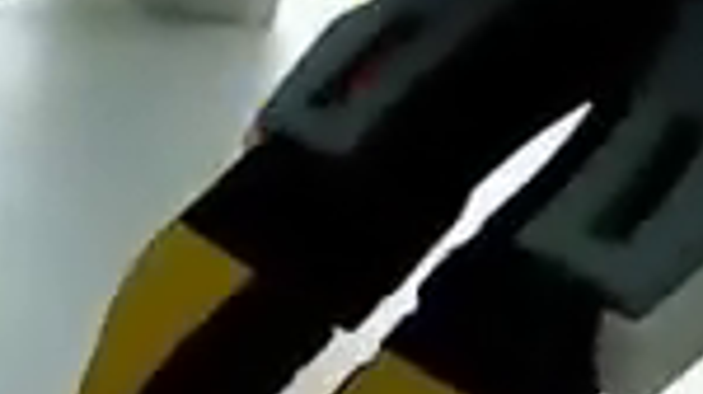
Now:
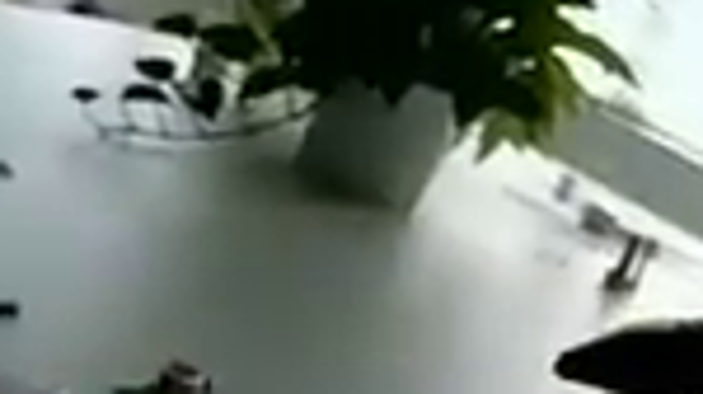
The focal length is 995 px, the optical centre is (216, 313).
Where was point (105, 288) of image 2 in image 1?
out of view
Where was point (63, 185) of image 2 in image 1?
out of view
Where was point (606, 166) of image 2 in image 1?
out of view
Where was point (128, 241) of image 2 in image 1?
out of view
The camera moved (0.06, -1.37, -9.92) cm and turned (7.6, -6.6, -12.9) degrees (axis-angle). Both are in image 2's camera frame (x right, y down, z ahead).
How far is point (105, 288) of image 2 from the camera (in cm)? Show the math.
Same point in image 1: out of view, so can't triangulate
Depth by eye ≈ 51.3 cm
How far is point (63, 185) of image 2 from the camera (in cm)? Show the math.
Same point in image 1: out of view, so can't triangulate
Depth by eye ≈ 64.6 cm
